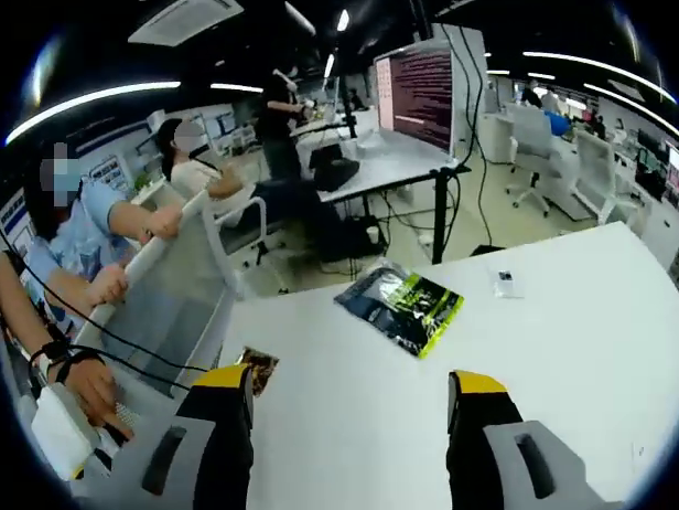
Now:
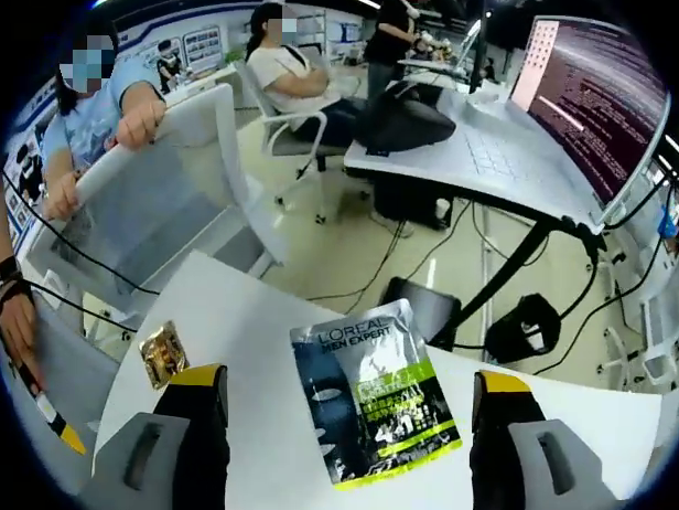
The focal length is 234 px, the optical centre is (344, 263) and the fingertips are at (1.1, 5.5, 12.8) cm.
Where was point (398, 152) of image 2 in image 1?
[342, 186]
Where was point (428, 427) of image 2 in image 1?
[438, 300]
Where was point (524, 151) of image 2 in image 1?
[399, 155]
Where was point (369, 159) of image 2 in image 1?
[332, 194]
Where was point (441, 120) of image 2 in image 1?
[350, 162]
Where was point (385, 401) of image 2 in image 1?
[406, 299]
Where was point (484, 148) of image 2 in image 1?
[380, 164]
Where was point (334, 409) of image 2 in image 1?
[384, 316]
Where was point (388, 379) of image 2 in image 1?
[399, 290]
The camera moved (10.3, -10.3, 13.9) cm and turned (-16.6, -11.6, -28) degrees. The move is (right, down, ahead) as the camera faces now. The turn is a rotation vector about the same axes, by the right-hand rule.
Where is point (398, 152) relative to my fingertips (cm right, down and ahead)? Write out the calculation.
Match in image 1: (342, 186)
Lens distortion: small
Without the rotation = (342, 186) rotated by (16.6, 11.6, 28) degrees = (454, 121)
Shift in x = 454 - 398 = 56 px
Pixels from centre = 454 - 344 = 110 px
Depth = (focal length * move right - pixels from centre * move ahead) / shift = (234 * 10.3 - 110 * 13.9) / 56 = (2410.2 - 1529) / 56 = 881.2 / 56 = 15.7 cm
Right of the camera ~ 4.0 cm
Down from the camera ~ -8.3 cm
Offset = (right, down, depth) - fingertips = (4.0, -8.3, 15.7) - (1.1, 5.5, 12.8) = (2.9, -13.8, 2.9) cm
Between the fingers? no
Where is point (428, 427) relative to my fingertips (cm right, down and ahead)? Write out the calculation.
Match in image 1: (438, 300)
Lens distortion: too large to triangulate
Depth by eye ~ 15.5 cm
Right of the camera ~ 7.2 cm
Down from the camera ~ 14.0 cm
Offset = (right, down, depth) - fingertips = (7.2, 14.0, 15.5) - (1.1, 5.5, 12.8) = (6.1, 8.5, 2.7) cm
Between the fingers? no
